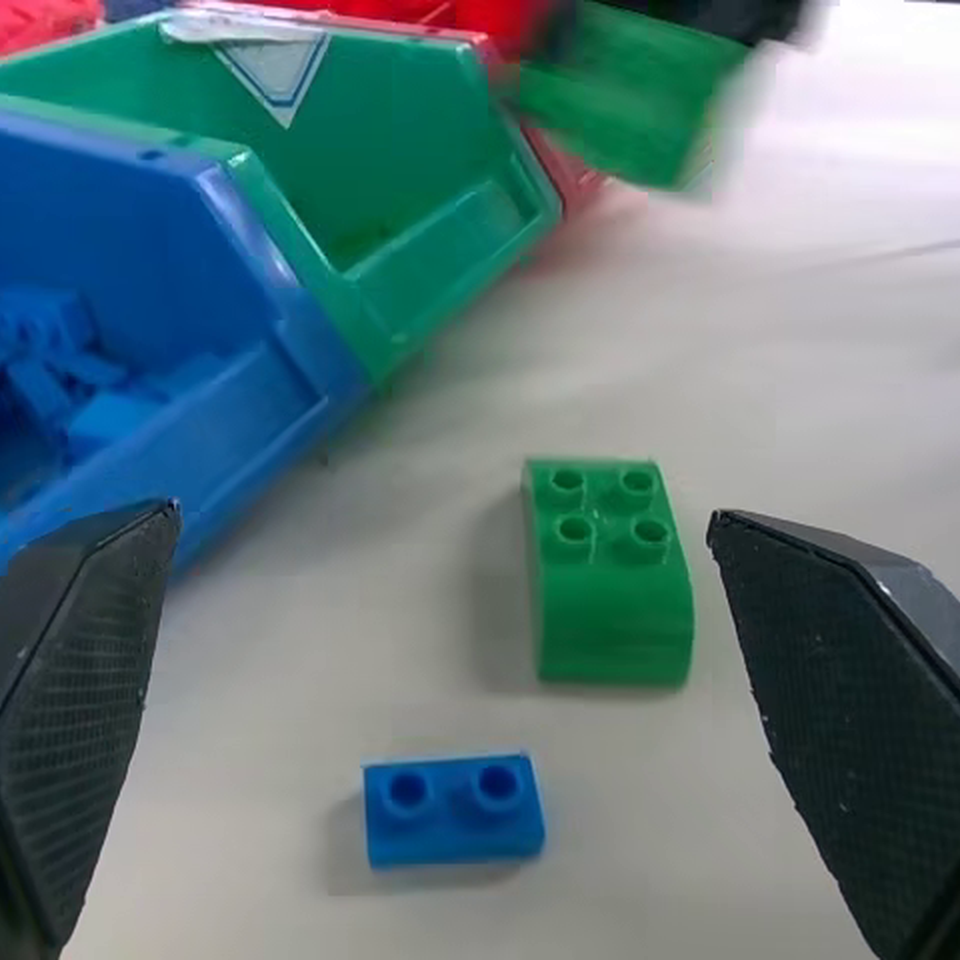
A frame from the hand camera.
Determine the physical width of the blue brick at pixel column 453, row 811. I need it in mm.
~18 mm

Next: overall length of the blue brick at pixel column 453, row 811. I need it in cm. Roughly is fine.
~3 cm

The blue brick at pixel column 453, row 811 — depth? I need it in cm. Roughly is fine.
~14 cm

